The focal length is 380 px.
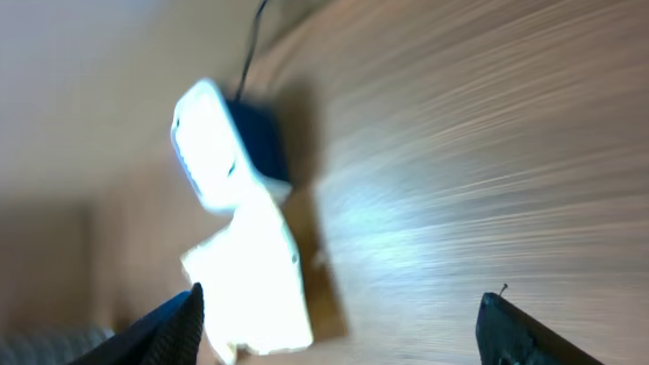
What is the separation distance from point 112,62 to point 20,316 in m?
0.773

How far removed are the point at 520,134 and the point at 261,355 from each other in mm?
355

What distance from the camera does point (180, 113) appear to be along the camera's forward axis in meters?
0.397

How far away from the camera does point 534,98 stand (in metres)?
0.237

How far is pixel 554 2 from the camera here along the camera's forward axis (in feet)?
0.755

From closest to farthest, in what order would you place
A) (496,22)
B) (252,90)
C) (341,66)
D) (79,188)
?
(496,22)
(341,66)
(252,90)
(79,188)

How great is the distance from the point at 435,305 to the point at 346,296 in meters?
0.090

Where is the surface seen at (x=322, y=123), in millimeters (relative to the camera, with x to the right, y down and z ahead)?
(-1, -58, 374)

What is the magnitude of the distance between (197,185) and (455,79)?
0.921 ft

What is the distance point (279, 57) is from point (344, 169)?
0.538ft

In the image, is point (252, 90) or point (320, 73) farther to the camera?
point (252, 90)

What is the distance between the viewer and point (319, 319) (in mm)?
368

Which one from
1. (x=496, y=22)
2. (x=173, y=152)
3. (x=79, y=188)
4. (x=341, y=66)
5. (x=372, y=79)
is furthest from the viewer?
(x=79, y=188)

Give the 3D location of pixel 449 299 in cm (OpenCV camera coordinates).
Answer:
(9.2, 8.6, 27.5)

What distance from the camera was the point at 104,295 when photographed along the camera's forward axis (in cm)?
81.7

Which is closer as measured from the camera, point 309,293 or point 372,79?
point 372,79

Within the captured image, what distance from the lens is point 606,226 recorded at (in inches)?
8.22

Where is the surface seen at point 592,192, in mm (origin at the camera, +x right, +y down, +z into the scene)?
(158, 6, 214)

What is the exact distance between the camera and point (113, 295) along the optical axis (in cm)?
77.7

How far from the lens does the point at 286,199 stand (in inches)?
16.10

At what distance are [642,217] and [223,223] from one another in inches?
16.73

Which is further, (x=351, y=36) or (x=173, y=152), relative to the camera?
(x=173, y=152)

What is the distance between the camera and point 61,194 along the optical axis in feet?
2.912
